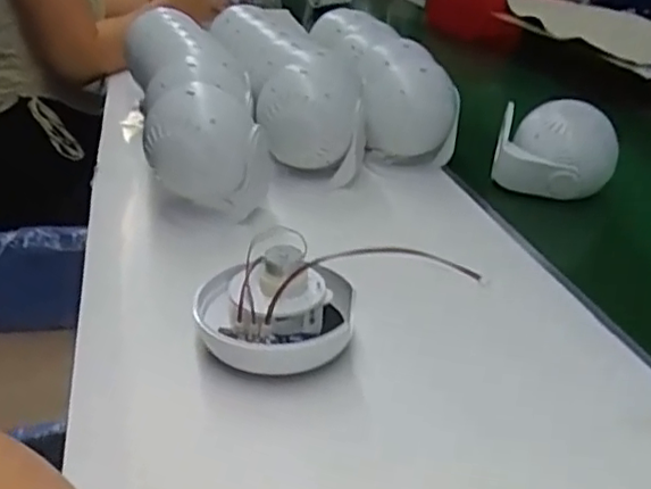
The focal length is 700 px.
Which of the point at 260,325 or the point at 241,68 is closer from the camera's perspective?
the point at 260,325

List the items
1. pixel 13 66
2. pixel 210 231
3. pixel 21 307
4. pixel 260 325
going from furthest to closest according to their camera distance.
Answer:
pixel 13 66 > pixel 21 307 > pixel 210 231 > pixel 260 325

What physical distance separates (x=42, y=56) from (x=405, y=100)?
66.0cm

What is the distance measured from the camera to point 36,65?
1.12 m

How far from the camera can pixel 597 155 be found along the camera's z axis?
69.6 centimetres

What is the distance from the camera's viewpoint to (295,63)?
2.511ft

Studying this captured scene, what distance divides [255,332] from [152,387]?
0.405 feet

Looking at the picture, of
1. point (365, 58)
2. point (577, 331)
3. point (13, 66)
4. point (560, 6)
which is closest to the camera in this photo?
point (577, 331)

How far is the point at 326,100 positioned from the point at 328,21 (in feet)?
1.12

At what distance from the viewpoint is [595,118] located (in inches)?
28.36

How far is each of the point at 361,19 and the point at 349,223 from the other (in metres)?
0.36

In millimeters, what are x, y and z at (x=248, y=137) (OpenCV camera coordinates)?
(-69, -95, 624)

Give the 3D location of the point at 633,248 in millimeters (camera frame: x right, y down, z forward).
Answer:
(322, 4, 728)

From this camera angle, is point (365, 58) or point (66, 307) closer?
point (365, 58)

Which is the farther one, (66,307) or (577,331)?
(66,307)

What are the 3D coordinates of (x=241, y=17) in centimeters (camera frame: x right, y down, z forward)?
(-11.5, -31.0, 96.0)

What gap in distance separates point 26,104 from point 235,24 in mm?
420

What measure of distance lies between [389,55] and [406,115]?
85 mm

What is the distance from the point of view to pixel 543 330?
1.684ft

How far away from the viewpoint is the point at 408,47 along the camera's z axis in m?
0.78

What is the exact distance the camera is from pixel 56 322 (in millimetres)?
1019

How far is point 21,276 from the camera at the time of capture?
992 mm

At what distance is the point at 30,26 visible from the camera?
42.75 inches
